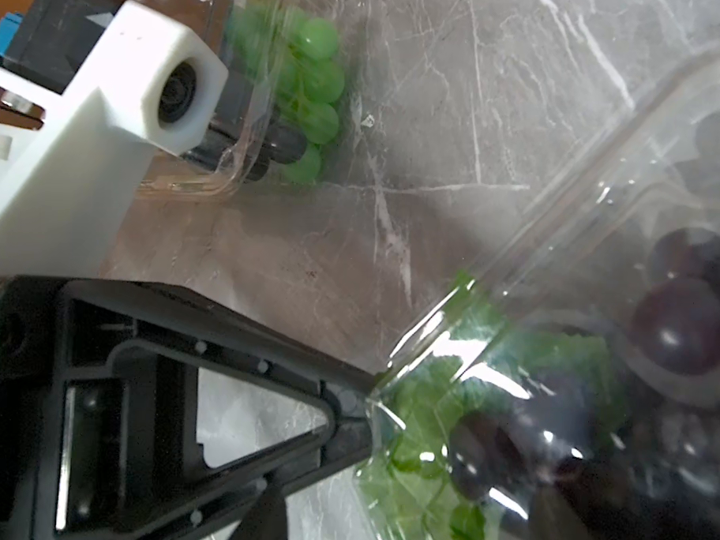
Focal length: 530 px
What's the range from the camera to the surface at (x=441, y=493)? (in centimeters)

approximately 13.3 centimeters

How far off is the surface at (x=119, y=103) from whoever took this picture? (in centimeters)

approximately 14.5 centimeters

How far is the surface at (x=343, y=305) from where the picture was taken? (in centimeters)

approximately 24.0 centimeters

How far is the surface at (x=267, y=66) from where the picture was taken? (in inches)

approximately 8.2 inches

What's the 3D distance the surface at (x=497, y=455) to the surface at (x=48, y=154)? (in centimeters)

approximately 13.0 centimeters

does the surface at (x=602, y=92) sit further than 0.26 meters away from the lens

no

